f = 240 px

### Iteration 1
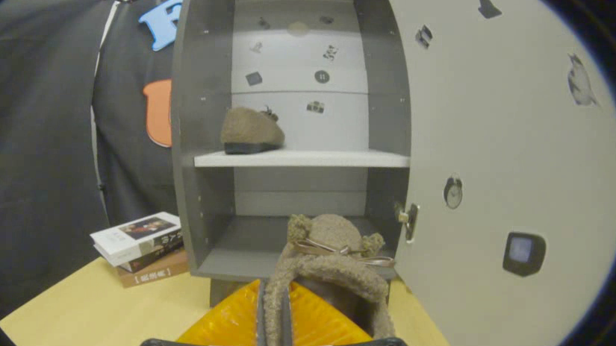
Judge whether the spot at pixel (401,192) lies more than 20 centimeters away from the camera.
yes
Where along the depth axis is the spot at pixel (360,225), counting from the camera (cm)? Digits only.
53

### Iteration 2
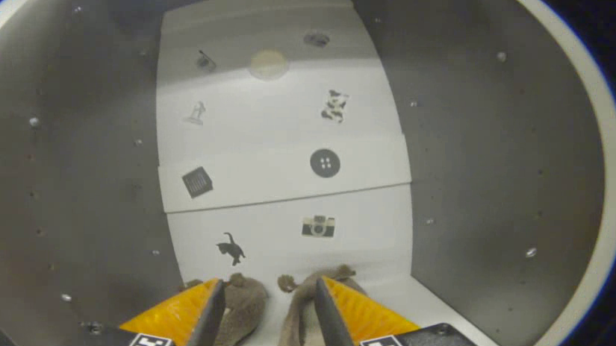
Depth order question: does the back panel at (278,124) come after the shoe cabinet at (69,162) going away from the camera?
yes
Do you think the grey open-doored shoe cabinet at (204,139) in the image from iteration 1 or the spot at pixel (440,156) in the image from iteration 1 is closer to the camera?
spot at pixel (440,156) in the image from iteration 1
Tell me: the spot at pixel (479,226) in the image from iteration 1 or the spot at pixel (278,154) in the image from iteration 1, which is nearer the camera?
spot at pixel (479,226) in the image from iteration 1

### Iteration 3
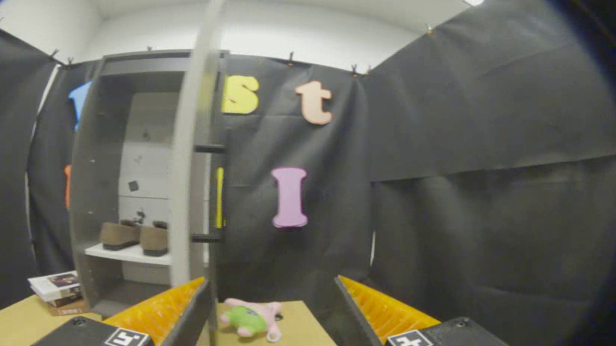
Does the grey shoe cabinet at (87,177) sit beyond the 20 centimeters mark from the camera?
yes

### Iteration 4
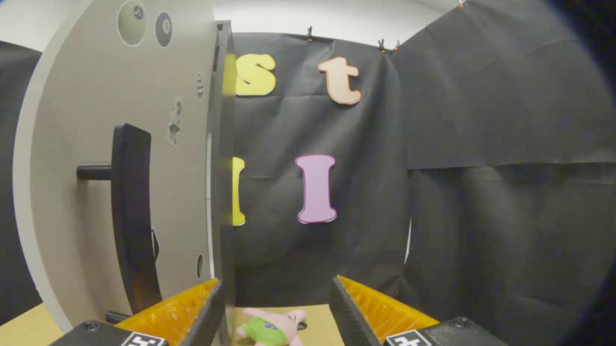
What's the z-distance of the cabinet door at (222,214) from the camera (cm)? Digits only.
45
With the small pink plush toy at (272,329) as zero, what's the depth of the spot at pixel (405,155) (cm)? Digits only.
55
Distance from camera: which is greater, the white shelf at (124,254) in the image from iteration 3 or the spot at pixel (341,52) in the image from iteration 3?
spot at pixel (341,52) in the image from iteration 3
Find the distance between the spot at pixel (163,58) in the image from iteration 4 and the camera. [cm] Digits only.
21
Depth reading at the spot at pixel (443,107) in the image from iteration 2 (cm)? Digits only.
22
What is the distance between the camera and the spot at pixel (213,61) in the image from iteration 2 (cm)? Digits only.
32
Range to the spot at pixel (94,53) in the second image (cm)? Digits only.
15
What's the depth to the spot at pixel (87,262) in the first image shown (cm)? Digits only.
61
